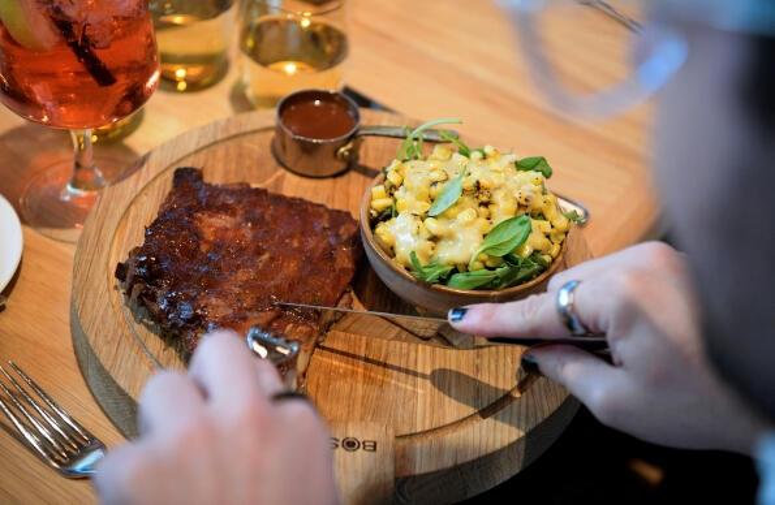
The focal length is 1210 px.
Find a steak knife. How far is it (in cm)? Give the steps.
Position in the image: (575, 341)
Endpoints: (275, 302), (608, 352)
Apparent span = sqrt((608 - 275)^2 + (352 - 302)^2) = 337 px
Actual span ≈ 17.4 cm
Depth = focal length * actual span / apparent span = 1210 * 17.4 / 337 = 62.5 cm
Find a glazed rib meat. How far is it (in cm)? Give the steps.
Position in the image: (239, 262)
Endpoints: (116, 267), (358, 254)
Apparent span = sqrt((358 - 116)^2 + (267 - 254)^2) = 242 px
Actual span ≈ 14.2 cm
Depth = focal length * actual span / apparent span = 1210 * 14.2 / 242 = 71.0 cm
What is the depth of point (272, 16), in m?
0.86
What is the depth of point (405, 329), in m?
0.71
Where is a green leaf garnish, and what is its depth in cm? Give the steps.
Position in the image: (506, 237)
Endpoints: (469, 263), (530, 221)
Apparent span = sqrt((530 - 469)^2 + (263 - 221)^2) = 74 px
Actual span ≈ 4.2 cm
Depth = focal length * actual span / apparent span = 1210 * 4.2 / 74 = 68.7 cm
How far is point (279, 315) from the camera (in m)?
0.69
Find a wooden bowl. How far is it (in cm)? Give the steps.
Position in the image: (440, 292)
Endpoints: (367, 255), (545, 289)
Apparent span = sqrt((545 - 367)^2 + (289 - 255)^2) = 181 px
Actual span ≈ 10.3 cm
Depth = focal length * actual span / apparent span = 1210 * 10.3 / 181 = 68.9 cm
